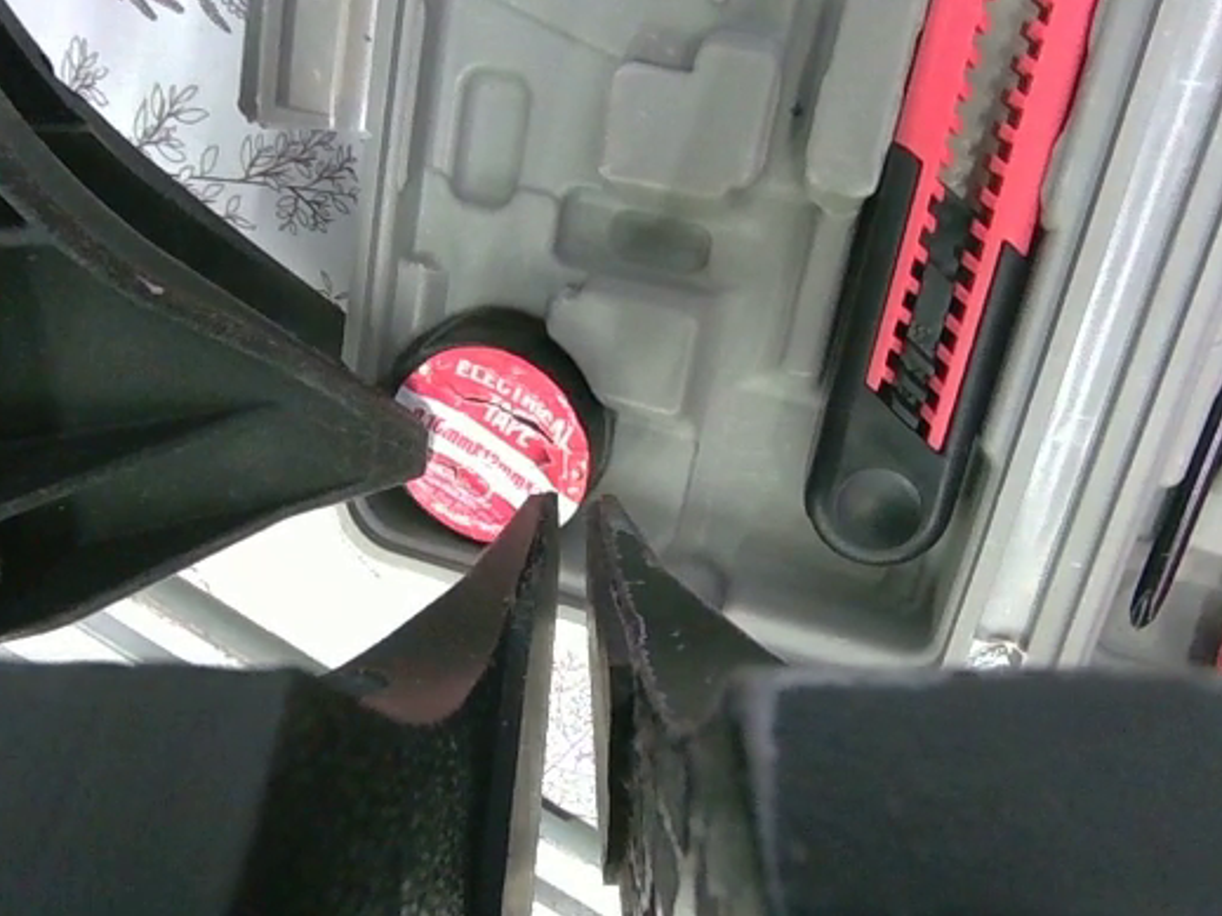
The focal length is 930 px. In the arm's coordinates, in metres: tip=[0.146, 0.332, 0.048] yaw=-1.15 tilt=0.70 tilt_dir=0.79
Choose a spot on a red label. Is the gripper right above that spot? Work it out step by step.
Red label: pixel (507, 434)
Going straight down, the gripper lands at: (624, 461)
Offset right in the picture ~ -0.018 m
Offset up in the picture ~ 0.008 m
Picture right, in the arm's axes = (cos(yaw), sin(yaw)) = (cos(-1.15), sin(-1.15)) = (0.408, -0.913)
Picture up, in the arm's axes = (-sin(yaw), cos(yaw)) = (0.913, 0.408)
Move = offset right * picture right + offset up * picture up = -0.018 * (0.408, -0.913) + 0.008 * (0.913, 0.408) = (0.000, 0.020) m
New position = tip + move = (0.146, 0.332) + (0.000, 0.020) = (0.146, 0.352) m
Distance to move = sqrt(0.000**2 + 0.020**2) = 0.02000 m
Lined up (within 0.02 m)? 0.02000 >= 0.02, so no
